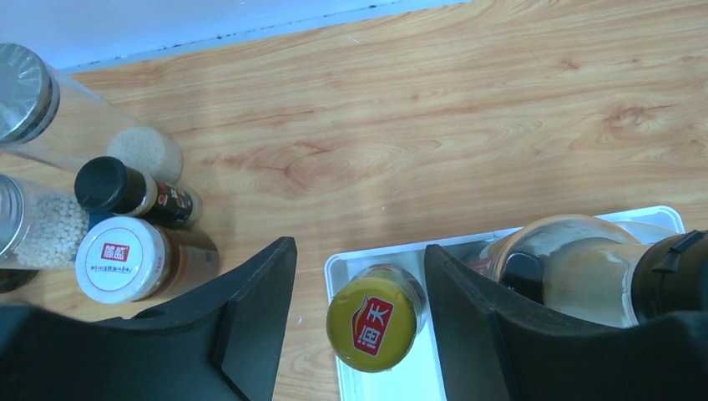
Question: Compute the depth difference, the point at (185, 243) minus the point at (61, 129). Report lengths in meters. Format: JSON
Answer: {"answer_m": 0.056}

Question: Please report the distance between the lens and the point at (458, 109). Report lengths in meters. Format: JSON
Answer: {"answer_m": 0.343}

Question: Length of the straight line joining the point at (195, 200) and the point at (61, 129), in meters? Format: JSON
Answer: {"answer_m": 0.125}

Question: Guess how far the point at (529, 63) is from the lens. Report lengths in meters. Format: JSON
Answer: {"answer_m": 0.344}

